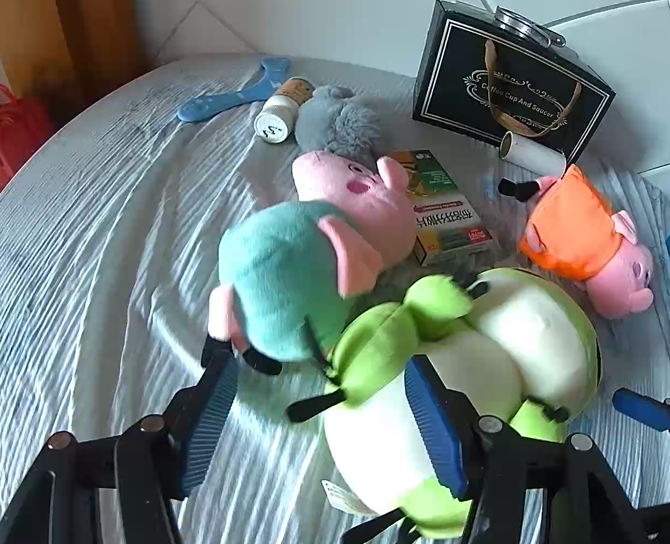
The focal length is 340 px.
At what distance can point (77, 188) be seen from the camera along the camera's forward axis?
31.8 centimetres

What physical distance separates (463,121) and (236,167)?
1.047 feet

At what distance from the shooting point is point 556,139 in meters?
0.39

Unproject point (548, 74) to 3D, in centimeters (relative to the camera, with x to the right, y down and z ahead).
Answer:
(28.3, -25.5, 31.4)

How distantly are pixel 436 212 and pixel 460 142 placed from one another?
0.19m

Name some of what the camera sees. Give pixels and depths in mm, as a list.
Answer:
- green frog plush [455, 368]: 170 mm
- blue-white striped cloth [74, 259]: 265 mm
- white roll [530, 155]: 390 mm

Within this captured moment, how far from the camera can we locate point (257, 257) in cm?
19.6

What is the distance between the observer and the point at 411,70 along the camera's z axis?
0.53m

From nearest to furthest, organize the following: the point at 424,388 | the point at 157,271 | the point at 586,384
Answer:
the point at 424,388 < the point at 586,384 < the point at 157,271

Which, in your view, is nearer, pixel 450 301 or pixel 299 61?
pixel 450 301

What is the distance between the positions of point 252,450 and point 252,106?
425 millimetres

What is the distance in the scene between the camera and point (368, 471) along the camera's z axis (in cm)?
15.0

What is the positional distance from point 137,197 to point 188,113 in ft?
0.52

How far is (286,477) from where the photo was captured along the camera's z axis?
19.5cm

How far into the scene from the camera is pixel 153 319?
24.4 centimetres

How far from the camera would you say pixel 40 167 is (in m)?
0.34

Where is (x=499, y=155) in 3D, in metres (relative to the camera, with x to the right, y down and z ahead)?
(0.242, -0.169, 0.425)

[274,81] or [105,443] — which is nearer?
[105,443]
